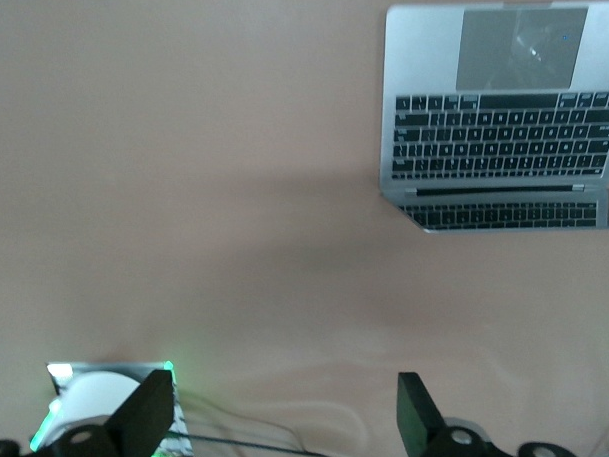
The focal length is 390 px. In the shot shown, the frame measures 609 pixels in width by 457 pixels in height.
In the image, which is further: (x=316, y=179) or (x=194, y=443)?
(x=194, y=443)

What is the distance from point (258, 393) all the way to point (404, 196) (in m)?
0.395

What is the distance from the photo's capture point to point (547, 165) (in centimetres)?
48.3

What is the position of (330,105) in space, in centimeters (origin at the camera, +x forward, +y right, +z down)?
(45.9, 3.1, -14.5)

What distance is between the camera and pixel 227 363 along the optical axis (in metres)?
0.606

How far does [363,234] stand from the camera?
1.713 ft

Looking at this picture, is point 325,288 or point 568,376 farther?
point 568,376

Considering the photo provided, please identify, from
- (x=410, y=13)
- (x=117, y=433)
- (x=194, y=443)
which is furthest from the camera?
(x=194, y=443)

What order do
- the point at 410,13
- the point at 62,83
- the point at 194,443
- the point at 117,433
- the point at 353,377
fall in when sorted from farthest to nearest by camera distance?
the point at 194,443 > the point at 353,377 > the point at 62,83 > the point at 410,13 > the point at 117,433

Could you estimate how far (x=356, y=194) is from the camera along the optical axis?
501mm

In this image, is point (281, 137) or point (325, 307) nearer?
point (281, 137)

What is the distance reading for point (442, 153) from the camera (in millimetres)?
476

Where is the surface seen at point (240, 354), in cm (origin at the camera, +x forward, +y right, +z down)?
(59.9, -9.9, 19.5)

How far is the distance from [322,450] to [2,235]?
23.84 inches

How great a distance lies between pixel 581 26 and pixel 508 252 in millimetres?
281

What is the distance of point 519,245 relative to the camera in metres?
0.530

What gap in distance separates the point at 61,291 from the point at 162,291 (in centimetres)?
14.5

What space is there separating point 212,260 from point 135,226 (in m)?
0.110

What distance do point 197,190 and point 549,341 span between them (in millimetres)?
576

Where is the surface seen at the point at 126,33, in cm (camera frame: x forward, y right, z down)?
(42.9, -19.6, -21.5)

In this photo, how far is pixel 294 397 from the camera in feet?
2.075

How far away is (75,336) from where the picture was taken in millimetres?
587

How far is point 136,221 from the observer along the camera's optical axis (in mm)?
514
